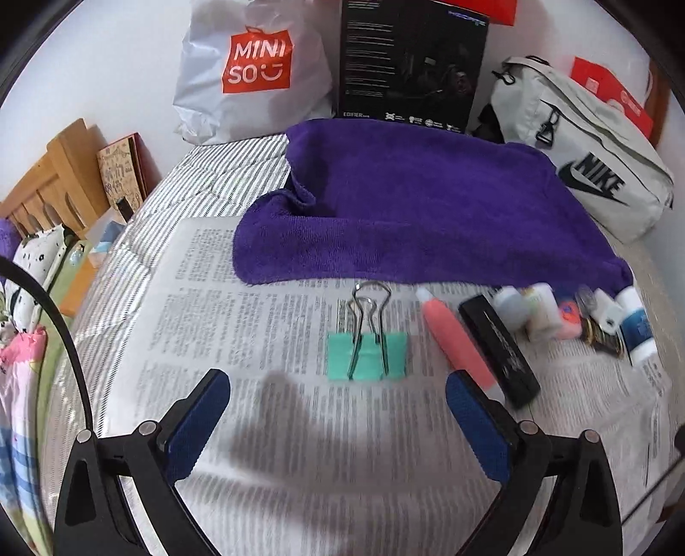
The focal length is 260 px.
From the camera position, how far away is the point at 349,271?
17.0 centimetres

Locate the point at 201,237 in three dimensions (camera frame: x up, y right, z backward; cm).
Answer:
(4.9, -11.3, -19.3)

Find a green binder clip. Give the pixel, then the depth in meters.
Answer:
[366,356], 0.132 meters

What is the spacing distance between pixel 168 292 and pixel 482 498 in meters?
0.237

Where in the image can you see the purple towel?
[410,213]

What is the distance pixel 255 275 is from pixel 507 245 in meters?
0.170

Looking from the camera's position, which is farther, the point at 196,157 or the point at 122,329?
the point at 196,157

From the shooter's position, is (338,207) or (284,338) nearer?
(284,338)

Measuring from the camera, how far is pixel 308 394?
131mm

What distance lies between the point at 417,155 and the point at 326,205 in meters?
0.152

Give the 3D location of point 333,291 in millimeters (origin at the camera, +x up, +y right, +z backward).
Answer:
(4, -3, -170)

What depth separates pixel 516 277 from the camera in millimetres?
164

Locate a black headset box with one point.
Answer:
(410, 64)

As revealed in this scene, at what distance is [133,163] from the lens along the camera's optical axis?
43.1 cm

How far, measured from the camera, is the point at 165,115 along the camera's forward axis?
38.4 cm

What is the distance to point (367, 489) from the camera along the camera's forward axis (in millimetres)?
100

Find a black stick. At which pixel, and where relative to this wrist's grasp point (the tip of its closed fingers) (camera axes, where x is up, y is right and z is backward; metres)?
(498, 347), offset (0.005, 0.097, -0.006)

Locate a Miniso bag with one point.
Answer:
[253, 72]

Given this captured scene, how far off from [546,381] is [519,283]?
0.078 meters

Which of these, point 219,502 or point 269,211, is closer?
point 219,502

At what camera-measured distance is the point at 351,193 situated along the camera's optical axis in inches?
8.76

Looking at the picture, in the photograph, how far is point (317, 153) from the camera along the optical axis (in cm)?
23.8

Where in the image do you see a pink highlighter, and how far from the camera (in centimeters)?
(458, 342), 13.8 centimeters
